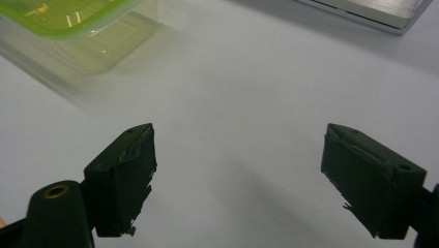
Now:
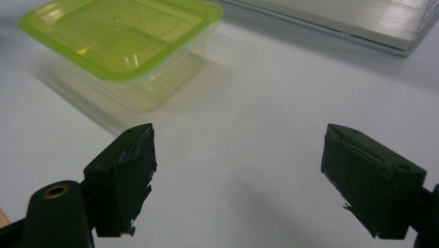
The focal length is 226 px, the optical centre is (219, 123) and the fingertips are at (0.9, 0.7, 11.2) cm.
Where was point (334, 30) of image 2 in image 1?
[331, 6]
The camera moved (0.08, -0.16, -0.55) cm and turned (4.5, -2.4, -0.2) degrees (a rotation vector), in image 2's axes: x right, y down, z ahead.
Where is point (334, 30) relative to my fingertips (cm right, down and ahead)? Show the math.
Match in image 1: (331, 6)
Lens distortion: small
With the camera's turn undone = (331, 6) rotated by (-4.5, 2.4, 0.2) degrees = (339, 26)
Disparity in x = 339 - 334 = 5 px, too small to triangulate
Depth by eye ≈ 23.3 cm
Right of the camera ≈ 12.1 cm
Down from the camera ≈ -9.7 cm
Offset = (right, down, depth) - fingertips = (12.1, -9.7, 23.3) - (0.9, 0.7, 11.2) = (11.2, -10.4, 12.1) cm
Between the fingers? no
